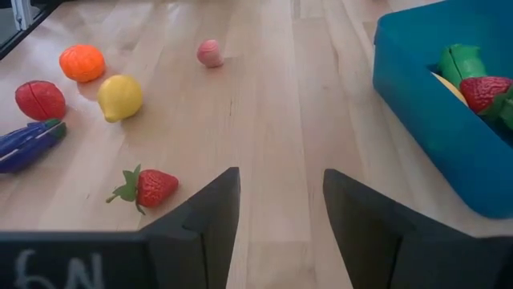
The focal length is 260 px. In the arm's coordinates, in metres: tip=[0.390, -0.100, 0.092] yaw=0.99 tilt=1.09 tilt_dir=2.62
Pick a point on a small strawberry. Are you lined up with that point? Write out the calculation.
Small strawberry: at (150, 185)
Going straight down, the gripper lands at: (285, 263)
Error right in the image ≈ -0.104 m
Error up in the image ≈ 0.055 m
Image right, in the arm's axes = (cos(yaw), sin(yaw)) = (cos(0.99), sin(0.99)) = (0.549, 0.836)
Image up, in the arm's axes = (-sin(yaw), cos(yaw)) = (-0.836, 0.549)
Move = error right × image right + error up × image up = -0.104 × (0.549, 0.836) + 0.055 × (-0.836, 0.549) = (-0.103, -0.057) m
New position = tip + move = (0.390, -0.100) + (-0.103, -0.057) = (0.287, -0.157) m
Distance to move = √((-0.103)² + (-0.057)²) = 0.118 m
Lined up (within 0.02 m)? 0.118 ≥ 0.02, so no
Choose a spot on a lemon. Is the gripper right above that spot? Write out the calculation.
Lemon: at (120, 92)
Going straight down, the gripper lands at: (285, 263)
Error right in the image ≈ -0.160 m
Error up in the image ≈ 0.162 m
Image right, in the arm's axes = (cos(yaw), sin(yaw)) = (cos(0.99), sin(0.99)) = (0.549, 0.836)
Image up, in the arm's axes = (-sin(yaw), cos(yaw)) = (-0.836, 0.549)
Move = error right × image right + error up × image up = -0.160 × (0.549, 0.836) + 0.162 × (-0.836, 0.549) = (-0.223, -0.045) m
New position = tip + move = (0.390, -0.100) + (-0.223, -0.045) = (0.167, -0.145) m
Distance to move = √((-0.223)² + (-0.045)²) = 0.227 m
Lined up (within 0.02 m)? 0.227 ≥ 0.02, so no
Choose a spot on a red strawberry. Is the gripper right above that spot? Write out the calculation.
Red strawberry: at (479, 88)
Going straight down, the gripper lands at: (285, 263)
Error right in the image ≈ 0.161 m
Error up in the image ≈ 0.110 m
Image right, in the arm's axes = (cos(yaw), sin(yaw)) = (cos(0.99), sin(0.99)) = (0.549, 0.836)
Image up, in the arm's axes = (-sin(yaw), cos(yaw)) = (-0.836, 0.549)
Move = error right × image right + error up × image up = 0.161 × (0.549, 0.836) + 0.110 × (-0.836, 0.549) = (-0.004, 0.195) m
New position = tip + move = (0.390, -0.100) + (-0.004, 0.195) = (0.386, 0.095) m
Distance to move = √((-0.004)² + 0.195²) = 0.195 m
Lined up (within 0.02 m)? 0.195 ≥ 0.02, so no
